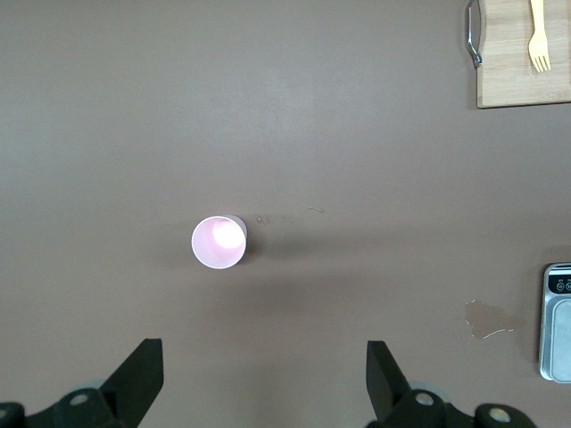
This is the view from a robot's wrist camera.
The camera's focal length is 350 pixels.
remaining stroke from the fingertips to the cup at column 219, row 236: 39.7 centimeters
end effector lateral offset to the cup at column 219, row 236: 10.2 centimeters left
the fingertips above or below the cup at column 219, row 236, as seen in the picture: below
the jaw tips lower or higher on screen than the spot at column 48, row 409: higher
